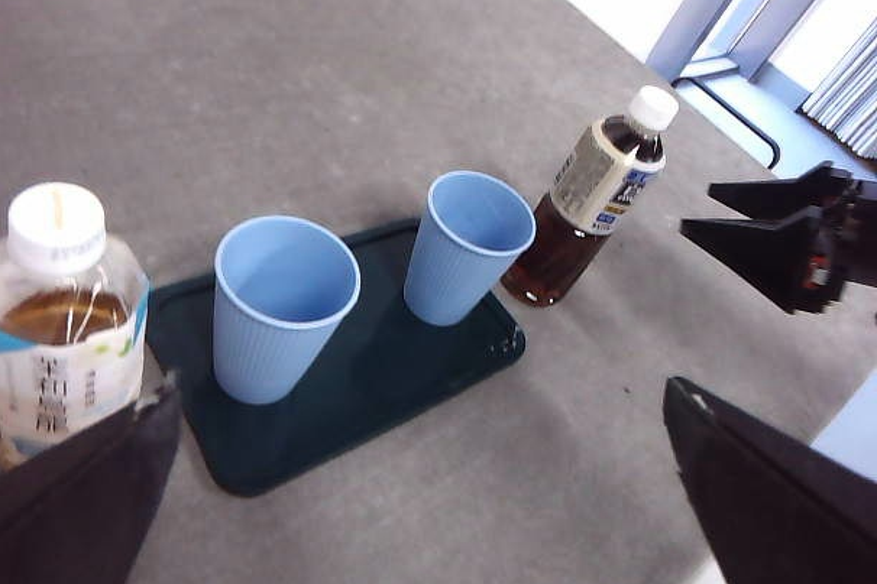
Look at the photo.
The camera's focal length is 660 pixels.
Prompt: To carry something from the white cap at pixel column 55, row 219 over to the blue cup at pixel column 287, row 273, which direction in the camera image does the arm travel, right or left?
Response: Right

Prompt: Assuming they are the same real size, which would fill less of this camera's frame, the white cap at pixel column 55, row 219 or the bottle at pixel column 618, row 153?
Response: The bottle

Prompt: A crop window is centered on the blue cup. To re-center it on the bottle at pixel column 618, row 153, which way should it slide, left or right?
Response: Right

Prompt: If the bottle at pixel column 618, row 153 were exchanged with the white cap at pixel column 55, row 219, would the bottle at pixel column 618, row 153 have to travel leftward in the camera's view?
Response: Yes

